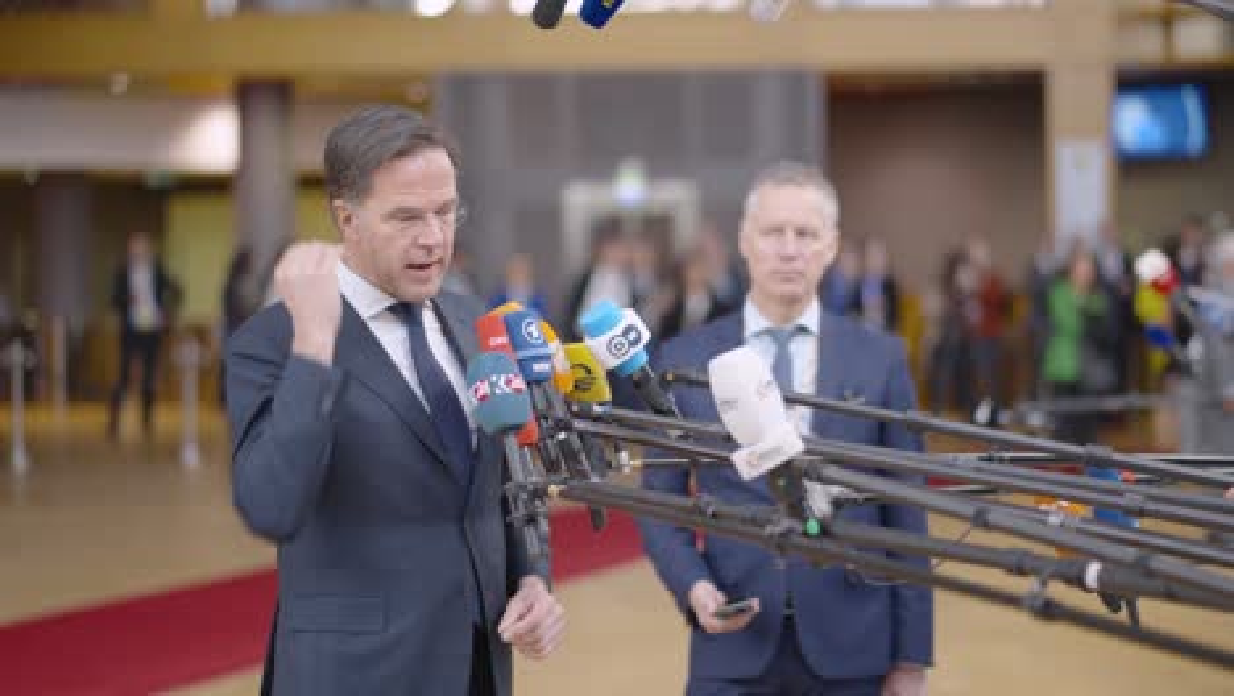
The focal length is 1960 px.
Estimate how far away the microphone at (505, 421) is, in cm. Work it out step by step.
Edges: (488, 351), (546, 566)
True size across the line of sight: about 27.4 cm
Size in pixels = sqrt((546 - 488)^2 + (566 - 351)^2) = 223 px
Distance = focal length * true size / size in pixels = 1960 * 27.4 / 223 = 240.8 cm
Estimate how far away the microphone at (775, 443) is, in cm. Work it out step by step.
Edges: (717, 355), (814, 520)
True size across the line of sight: about 19.9 cm
Size in pixels = sqrt((814 - 717)^2 + (520 - 355)^2) = 191 px
Distance = focal length * true size / size in pixels = 1960 * 19.9 / 191 = 204.2 cm
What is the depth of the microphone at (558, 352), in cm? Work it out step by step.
Edges: (548, 321), (565, 395)
True size across the line of sight: about 10.3 cm
Size in pixels = sqrt((565 - 548)^2 + (395 - 321)^2) = 76 px
Distance = focal length * true size / size in pixels = 1960 * 10.3 / 76 = 265.6 cm
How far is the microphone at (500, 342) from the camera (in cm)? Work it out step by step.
Edges: (504, 303), (522, 446)
True size across the line of sight: about 19.0 cm
Size in pixels = sqrt((522 - 504)^2 + (446 - 303)^2) = 144 px
Distance = focal length * true size / size in pixels = 1960 * 19.0 / 144 = 258.6 cm
